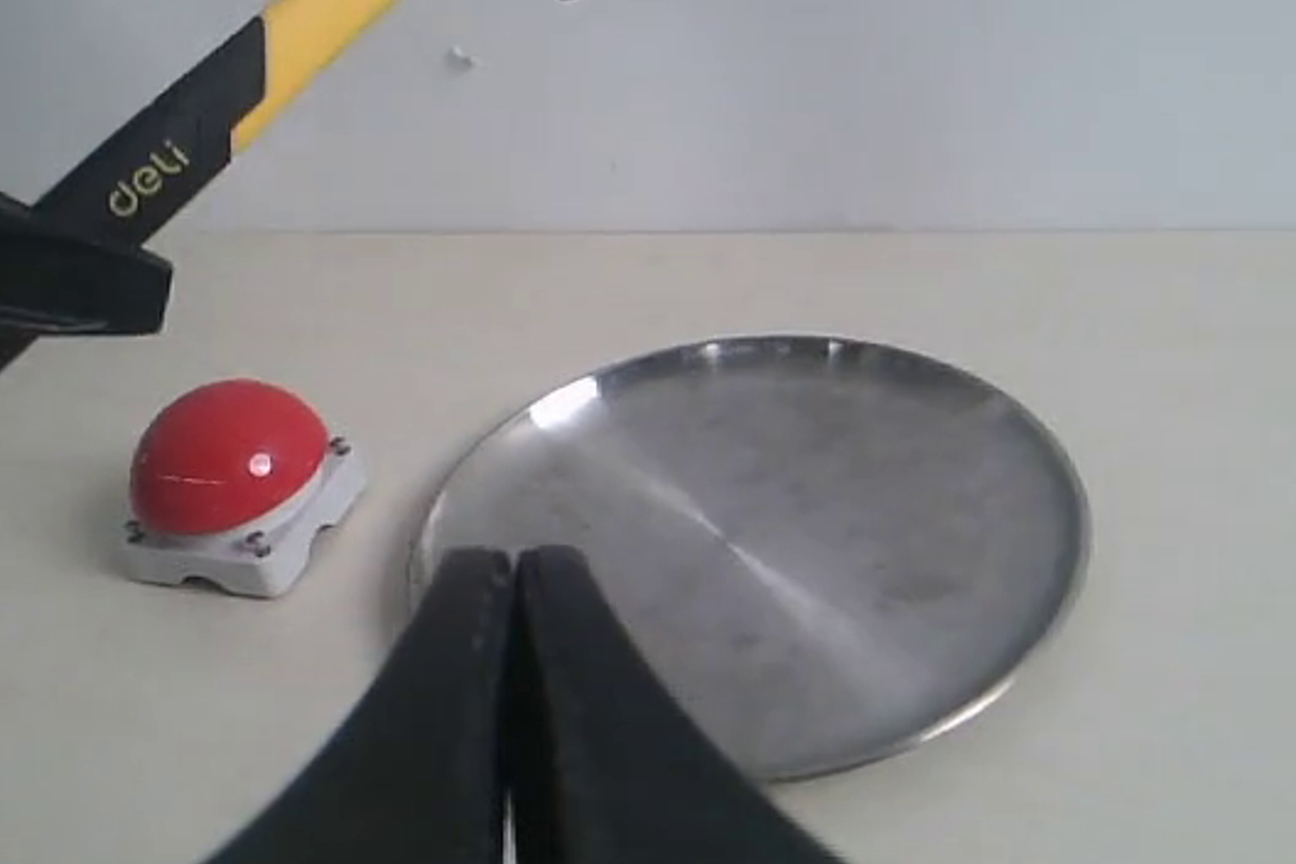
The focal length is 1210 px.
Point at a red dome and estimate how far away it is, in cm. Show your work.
Pixel: (234, 447)
Opposite edges: (130, 502), (312, 411)
Apparent span = √((312 - 130)² + (502 - 411)²) = 203 px
Actual span ≈ 9.0 cm
Depth = focal length × actual span / apparent span = 1210 × 9.0 / 203 = 53.6 cm
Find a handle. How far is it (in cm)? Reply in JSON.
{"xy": [153, 165], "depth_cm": 33.8}
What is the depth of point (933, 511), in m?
0.481
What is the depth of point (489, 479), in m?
0.559
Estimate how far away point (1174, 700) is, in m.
0.383
